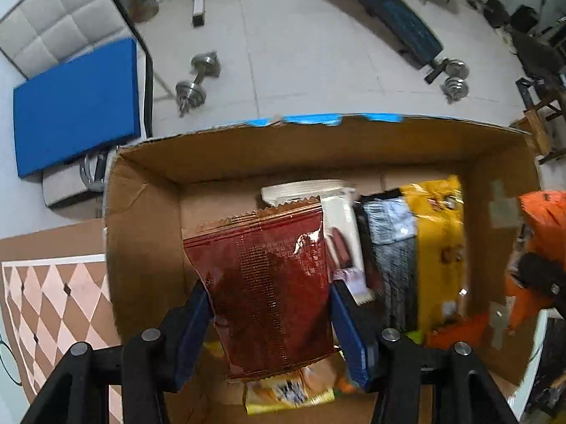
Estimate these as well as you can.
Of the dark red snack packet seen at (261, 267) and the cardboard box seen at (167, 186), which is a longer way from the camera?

the cardboard box

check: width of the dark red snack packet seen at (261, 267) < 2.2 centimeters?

no

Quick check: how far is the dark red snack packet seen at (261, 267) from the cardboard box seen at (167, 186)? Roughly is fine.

approximately 14 centimeters

